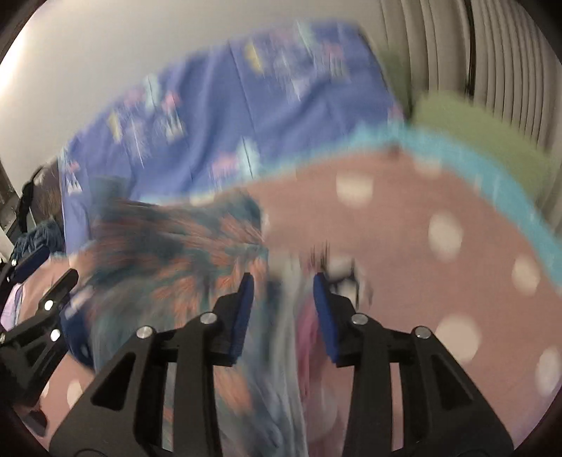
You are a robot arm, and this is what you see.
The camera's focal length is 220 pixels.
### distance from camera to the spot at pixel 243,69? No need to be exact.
Somewhere near 59cm.

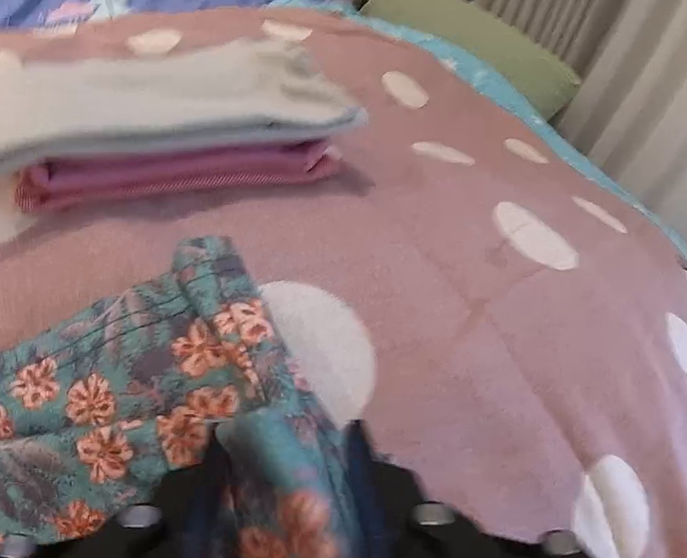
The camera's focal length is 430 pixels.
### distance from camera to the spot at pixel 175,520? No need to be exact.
Somewhere near 7cm.

